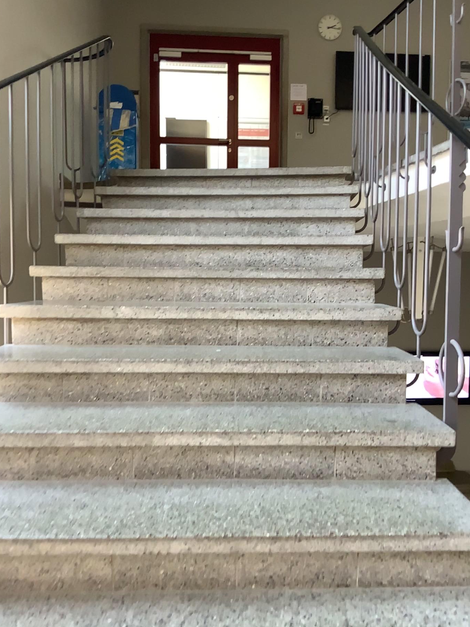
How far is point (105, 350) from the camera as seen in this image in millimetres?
2078

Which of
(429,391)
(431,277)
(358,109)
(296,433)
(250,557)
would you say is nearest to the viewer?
(250,557)

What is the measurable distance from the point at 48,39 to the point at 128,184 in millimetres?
1237

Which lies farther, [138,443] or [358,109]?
[358,109]

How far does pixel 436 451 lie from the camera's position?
1.71m

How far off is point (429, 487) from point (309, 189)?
210cm

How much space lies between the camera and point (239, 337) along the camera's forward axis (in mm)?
2180

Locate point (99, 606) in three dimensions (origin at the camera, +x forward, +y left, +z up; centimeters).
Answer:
(132, 32, -70)

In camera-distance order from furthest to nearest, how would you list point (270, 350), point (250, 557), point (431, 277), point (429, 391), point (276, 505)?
point (270, 350)
point (431, 277)
point (429, 391)
point (276, 505)
point (250, 557)

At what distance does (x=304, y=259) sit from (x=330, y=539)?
5.25ft

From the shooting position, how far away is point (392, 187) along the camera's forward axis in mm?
2349

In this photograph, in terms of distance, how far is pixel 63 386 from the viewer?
1.97 metres

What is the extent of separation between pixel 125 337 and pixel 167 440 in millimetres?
656

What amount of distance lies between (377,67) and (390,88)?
0.17 meters

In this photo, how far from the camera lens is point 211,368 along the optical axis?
197 cm

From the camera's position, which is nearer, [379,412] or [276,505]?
[276,505]

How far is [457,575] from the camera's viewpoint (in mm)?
1385

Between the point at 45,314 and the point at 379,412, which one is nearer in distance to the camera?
the point at 379,412

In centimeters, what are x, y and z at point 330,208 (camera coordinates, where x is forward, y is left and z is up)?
(311, -54, 60)

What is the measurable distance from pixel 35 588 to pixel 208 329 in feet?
3.68

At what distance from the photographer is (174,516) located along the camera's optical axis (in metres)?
1.42

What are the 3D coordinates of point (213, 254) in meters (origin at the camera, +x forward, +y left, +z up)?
(2.80, 0.11, 0.30)

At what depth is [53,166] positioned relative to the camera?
151 inches
